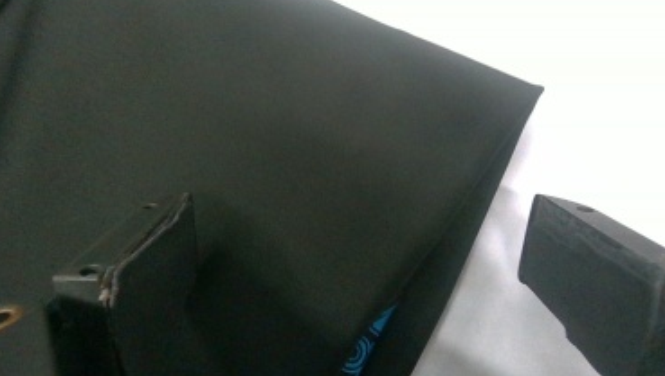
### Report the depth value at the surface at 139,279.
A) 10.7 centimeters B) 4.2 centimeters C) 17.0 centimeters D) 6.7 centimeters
D

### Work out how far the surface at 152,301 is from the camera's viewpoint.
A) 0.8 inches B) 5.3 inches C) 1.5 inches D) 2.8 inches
D

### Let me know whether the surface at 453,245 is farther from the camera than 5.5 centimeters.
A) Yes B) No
A

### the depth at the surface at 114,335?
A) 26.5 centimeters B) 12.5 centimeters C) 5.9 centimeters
C

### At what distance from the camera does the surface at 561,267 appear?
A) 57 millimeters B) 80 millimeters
B

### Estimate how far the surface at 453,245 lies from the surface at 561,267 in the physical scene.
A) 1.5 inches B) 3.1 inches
A

